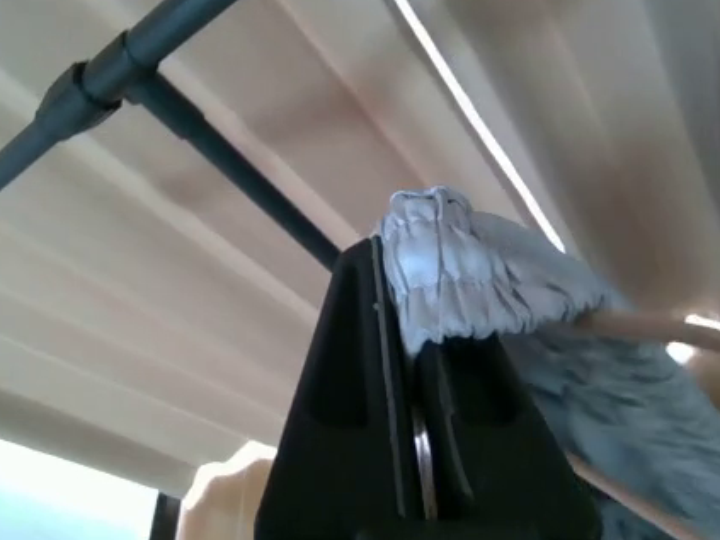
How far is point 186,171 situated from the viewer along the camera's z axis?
74.4 cm

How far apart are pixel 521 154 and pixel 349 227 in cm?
25.3

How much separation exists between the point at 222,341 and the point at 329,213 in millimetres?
439

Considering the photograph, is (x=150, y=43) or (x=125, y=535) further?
(x=125, y=535)

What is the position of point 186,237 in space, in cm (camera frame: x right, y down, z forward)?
(-27.1, -5.0, 85.3)

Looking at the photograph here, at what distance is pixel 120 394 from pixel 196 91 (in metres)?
0.833

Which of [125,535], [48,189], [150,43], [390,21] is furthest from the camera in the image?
[125,535]

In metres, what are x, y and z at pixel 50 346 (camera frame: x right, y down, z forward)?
(-0.601, 0.149, 1.047)

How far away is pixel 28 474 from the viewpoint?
1.298m

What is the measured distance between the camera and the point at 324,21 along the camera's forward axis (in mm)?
597

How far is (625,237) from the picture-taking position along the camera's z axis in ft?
2.833

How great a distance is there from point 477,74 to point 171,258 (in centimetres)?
55.5

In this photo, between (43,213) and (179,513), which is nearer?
(43,213)

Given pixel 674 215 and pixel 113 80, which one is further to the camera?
pixel 674 215

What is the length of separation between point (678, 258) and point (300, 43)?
26.67 inches

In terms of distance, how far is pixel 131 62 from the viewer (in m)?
0.301

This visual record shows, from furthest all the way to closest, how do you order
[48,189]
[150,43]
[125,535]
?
[125,535], [48,189], [150,43]

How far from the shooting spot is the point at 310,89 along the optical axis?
26.32 inches

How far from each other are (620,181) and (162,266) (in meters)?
0.710

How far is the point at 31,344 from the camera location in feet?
3.406

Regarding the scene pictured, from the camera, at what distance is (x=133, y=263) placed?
89.3 cm

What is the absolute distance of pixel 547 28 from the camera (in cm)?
60.8

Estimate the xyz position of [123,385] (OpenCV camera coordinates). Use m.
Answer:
(-0.516, 0.252, 1.180)
